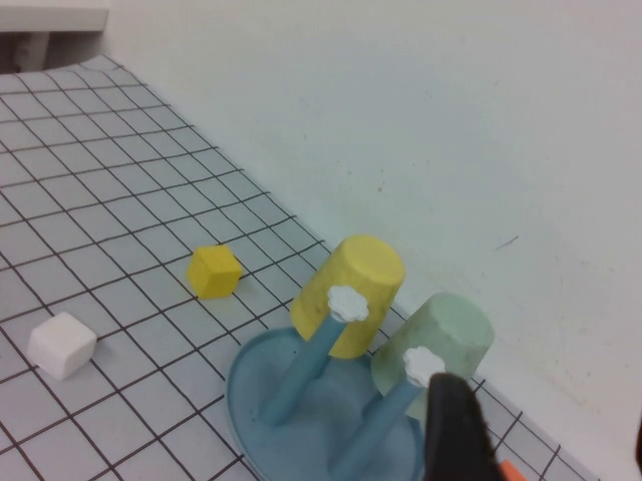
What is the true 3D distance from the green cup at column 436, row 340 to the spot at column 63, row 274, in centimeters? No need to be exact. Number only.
28
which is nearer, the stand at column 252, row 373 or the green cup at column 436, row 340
green cup
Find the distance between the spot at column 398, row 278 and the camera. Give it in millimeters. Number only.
397
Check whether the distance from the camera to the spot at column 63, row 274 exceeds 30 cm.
Yes
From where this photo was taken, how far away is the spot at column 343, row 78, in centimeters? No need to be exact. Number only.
58
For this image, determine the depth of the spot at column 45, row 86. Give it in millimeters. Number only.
634
